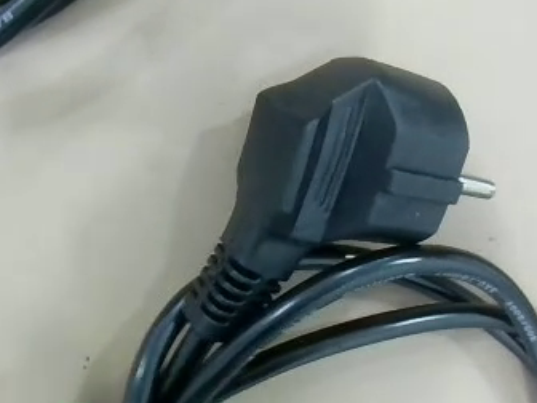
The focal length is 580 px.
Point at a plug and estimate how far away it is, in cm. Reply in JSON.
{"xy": [357, 146], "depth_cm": 10.0}
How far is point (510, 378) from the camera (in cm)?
15.3
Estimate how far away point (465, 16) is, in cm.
12.1
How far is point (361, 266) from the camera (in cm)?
12.2
